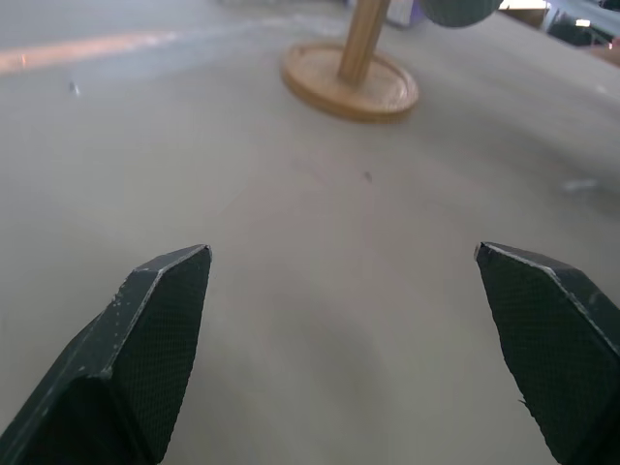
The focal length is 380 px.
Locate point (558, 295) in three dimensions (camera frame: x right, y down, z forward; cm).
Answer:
(4.5, 1.1, 6.9)

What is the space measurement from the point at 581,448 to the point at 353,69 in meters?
0.319

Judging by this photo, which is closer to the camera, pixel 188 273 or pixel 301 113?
pixel 188 273

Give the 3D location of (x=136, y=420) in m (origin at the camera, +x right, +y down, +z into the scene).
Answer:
(-0.028, 0.030, 0.060)

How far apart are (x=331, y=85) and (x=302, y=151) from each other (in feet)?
0.295

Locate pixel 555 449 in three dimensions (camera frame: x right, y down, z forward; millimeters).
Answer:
(44, 39, 68)

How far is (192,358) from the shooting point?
8.5 centimetres

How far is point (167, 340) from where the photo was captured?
2.82 inches

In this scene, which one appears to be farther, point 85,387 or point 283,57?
point 283,57

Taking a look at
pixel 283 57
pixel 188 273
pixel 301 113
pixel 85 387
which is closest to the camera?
pixel 85 387

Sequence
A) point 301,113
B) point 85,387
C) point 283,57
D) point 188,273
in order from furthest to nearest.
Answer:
point 283,57 > point 301,113 > point 188,273 > point 85,387

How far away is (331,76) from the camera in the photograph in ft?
1.061

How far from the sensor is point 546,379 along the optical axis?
71mm

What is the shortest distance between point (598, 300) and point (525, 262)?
0.055 feet

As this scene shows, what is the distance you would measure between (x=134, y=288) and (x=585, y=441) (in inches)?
3.17

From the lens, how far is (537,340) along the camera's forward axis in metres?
0.074

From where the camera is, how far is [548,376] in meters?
0.071

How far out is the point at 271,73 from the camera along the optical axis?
12.80 inches

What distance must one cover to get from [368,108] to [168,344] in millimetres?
275

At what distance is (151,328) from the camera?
6.6cm

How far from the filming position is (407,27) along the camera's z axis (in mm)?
483

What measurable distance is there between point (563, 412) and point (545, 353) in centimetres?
1.0
